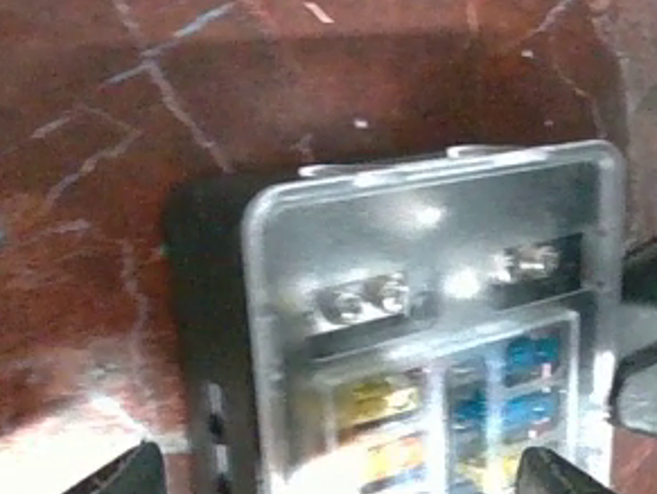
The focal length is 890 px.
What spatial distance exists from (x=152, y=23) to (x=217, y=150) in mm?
25

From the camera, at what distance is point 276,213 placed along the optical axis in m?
0.14

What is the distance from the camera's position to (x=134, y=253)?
0.537ft

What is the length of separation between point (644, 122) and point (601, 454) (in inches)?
3.58

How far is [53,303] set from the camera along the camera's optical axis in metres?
0.16

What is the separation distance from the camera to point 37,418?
0.16 m

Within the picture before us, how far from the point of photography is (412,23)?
0.19 m

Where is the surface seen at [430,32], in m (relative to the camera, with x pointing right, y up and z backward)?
(0.021, 0.045, -0.192)

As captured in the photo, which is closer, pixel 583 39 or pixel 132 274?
pixel 132 274

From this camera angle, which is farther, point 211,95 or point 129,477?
point 211,95

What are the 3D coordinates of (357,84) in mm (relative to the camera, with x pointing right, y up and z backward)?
(6, 33, -184)

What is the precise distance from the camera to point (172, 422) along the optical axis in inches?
6.80

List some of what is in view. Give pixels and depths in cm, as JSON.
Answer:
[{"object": "fuse box", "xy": [409, 393], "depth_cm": 15.9}]

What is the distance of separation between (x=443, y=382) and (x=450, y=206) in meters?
0.03

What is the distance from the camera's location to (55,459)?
0.528 feet

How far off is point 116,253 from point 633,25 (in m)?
0.14

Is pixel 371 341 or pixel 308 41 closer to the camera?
pixel 371 341

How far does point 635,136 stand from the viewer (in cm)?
23.2
